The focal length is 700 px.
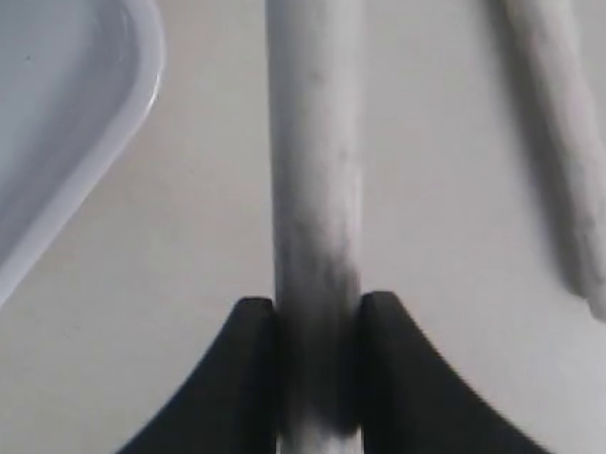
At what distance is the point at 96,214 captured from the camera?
0.621ft

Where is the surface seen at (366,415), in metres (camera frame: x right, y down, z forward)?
(0.009, 0.028, 0.109)

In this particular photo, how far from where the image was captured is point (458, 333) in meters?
0.203

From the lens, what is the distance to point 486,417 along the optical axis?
8.2 cm

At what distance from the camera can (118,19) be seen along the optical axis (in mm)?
168

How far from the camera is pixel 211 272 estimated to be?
0.642 ft

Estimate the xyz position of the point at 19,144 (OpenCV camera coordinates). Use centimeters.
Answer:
(-7.3, -2.1, 18.0)

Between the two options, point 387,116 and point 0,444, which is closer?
point 387,116

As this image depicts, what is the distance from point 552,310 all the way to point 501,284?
17mm

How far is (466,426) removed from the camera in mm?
80

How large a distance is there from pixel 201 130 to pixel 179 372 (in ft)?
0.235

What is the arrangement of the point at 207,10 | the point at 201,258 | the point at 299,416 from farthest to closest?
the point at 201,258 → the point at 207,10 → the point at 299,416

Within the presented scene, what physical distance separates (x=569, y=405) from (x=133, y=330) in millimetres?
128

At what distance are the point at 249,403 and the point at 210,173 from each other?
0.107 m

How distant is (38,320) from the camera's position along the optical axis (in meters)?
0.200

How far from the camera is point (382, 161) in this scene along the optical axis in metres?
0.185

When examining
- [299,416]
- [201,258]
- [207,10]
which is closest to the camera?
[299,416]

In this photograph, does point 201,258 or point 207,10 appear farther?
point 201,258

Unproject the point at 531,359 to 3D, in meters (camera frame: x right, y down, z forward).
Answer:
(0.066, 0.038, 0.206)

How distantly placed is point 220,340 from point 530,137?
0.115 meters

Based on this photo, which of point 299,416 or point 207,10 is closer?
point 299,416

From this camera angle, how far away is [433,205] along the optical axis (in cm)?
19.0

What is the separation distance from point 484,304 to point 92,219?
11.1 centimetres
